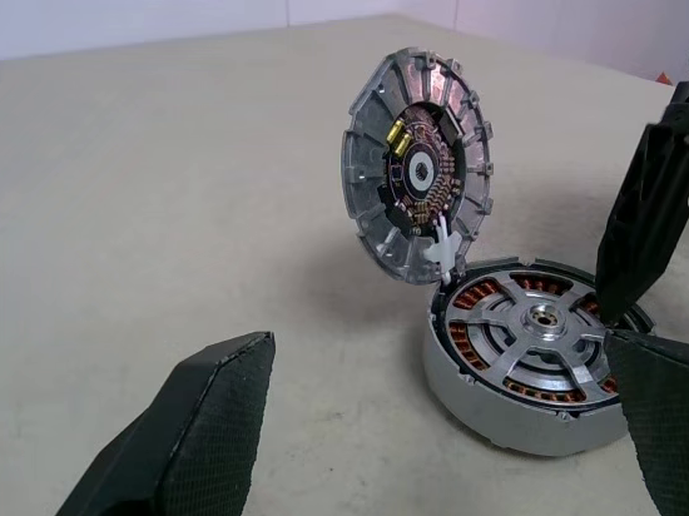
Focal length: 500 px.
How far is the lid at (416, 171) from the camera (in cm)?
18.2
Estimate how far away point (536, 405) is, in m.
0.16
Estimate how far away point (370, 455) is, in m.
0.17
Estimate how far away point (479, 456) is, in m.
0.17
